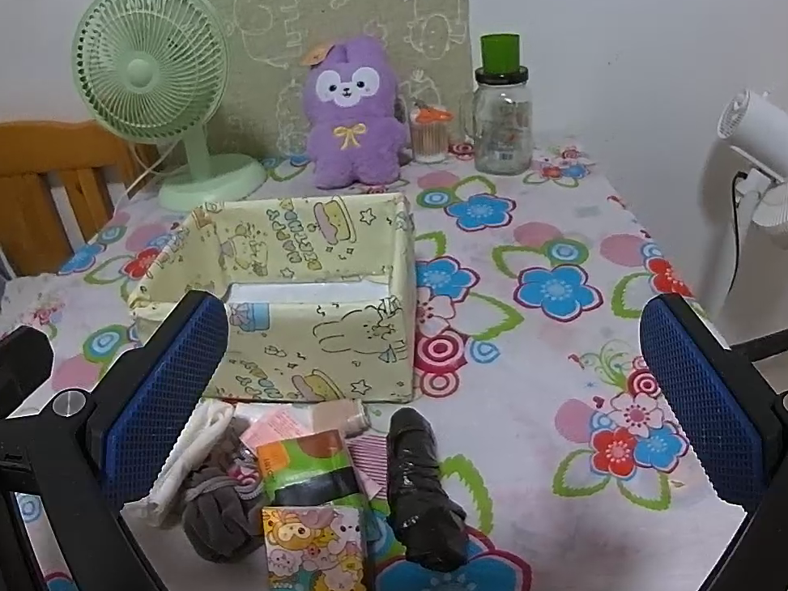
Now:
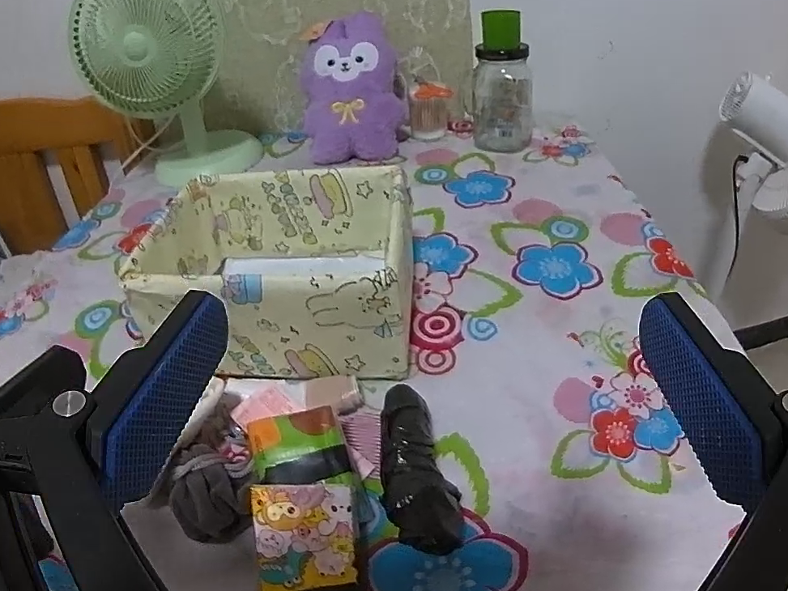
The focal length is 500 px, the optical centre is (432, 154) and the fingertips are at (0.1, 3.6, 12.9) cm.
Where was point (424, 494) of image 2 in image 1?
[430, 515]
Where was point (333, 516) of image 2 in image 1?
[342, 535]
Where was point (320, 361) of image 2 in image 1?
[326, 386]
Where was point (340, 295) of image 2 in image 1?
[346, 322]
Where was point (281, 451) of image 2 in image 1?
[290, 474]
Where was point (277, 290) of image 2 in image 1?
[284, 317]
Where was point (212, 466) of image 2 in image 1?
[223, 488]
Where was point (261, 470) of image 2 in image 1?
[270, 492]
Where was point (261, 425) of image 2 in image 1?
[270, 448]
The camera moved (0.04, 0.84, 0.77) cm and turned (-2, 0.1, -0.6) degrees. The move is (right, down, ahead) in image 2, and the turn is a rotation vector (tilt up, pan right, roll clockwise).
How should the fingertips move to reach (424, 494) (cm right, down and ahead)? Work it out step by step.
Match in image 1: (430, 515)
Lens distortion: too large to triangulate
Depth ≈ 19.6 cm
Right of the camera ≈ -0.4 cm
Down from the camera ≈ 16.1 cm
Offset = (right, down, depth) - fingertips = (-0.4, 16.1, 19.6) - (0.1, 3.6, 12.9) = (-0.5, 12.5, 6.7) cm
Is that point where the fingertips would close? no
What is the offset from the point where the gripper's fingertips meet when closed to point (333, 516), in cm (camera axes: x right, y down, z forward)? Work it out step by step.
Match in image 1: (342, 535)
Lens distortion: too large to triangulate
Depth ≈ 18.9 cm
Right of the camera ≈ -4.7 cm
Down from the camera ≈ 17.3 cm
Offset = (right, down, depth) - fingertips = (-4.7, 17.3, 18.9) - (0.1, 3.6, 12.9) = (-4.8, 13.7, 6.0) cm
Is that point where the fingertips would close? no
